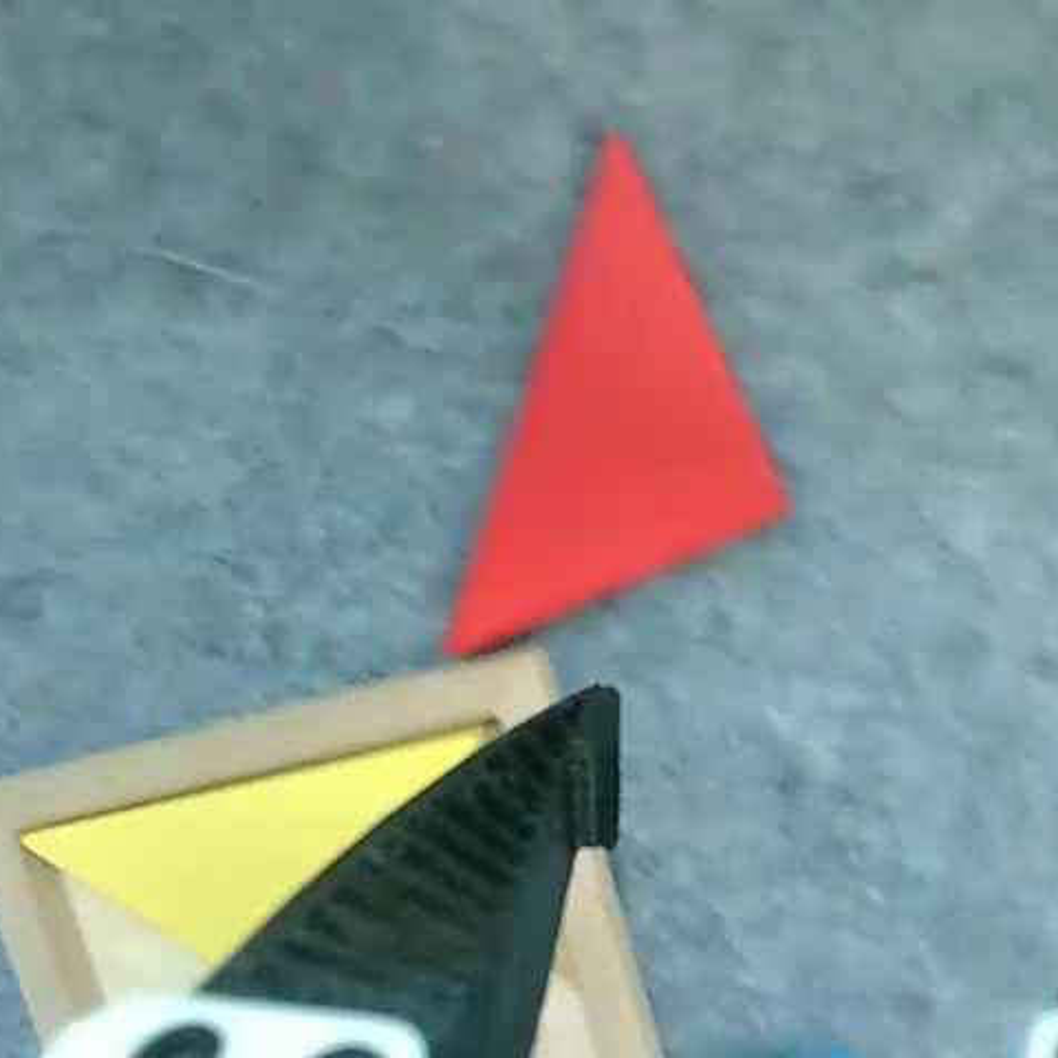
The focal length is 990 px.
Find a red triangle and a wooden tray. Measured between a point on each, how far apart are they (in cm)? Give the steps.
Red triangle: pixel (622, 422), depth: about 17.6 cm
Wooden tray: pixel (283, 739), depth: about 18.4 cm
Offset in the image plane: about 8.5 cm
Depth offset = 18.4 - 17.6 = 0.8 cm
Distance = sqrt(offset in the image plane^2 + depth offset^2) = sqrt(8.5^2 + 0.8^2) = 8.5 cm
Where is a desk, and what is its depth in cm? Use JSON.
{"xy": [1052, 265], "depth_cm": 16.6}
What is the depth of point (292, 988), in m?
0.079
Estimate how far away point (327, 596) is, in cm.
18.7
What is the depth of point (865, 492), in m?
0.173
